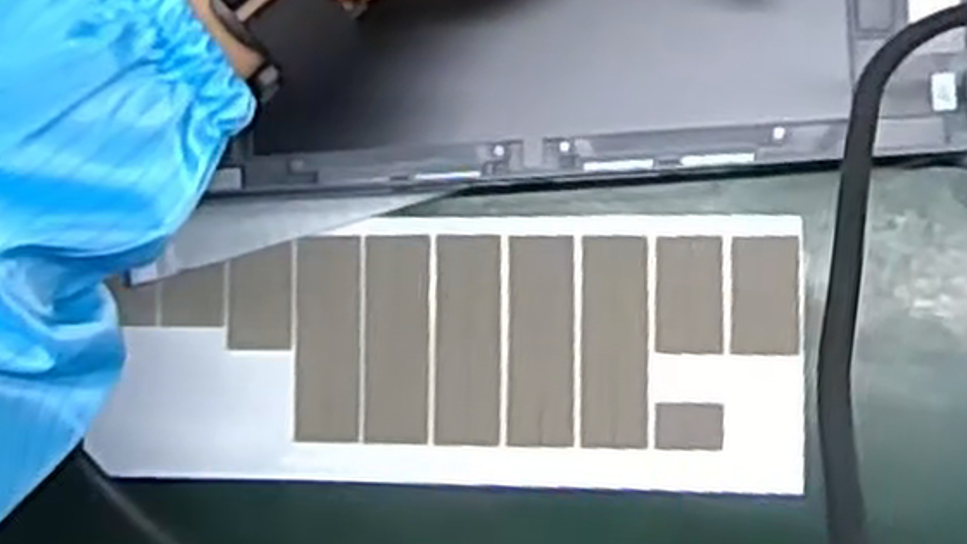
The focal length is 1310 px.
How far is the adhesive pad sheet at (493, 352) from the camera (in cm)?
39.7
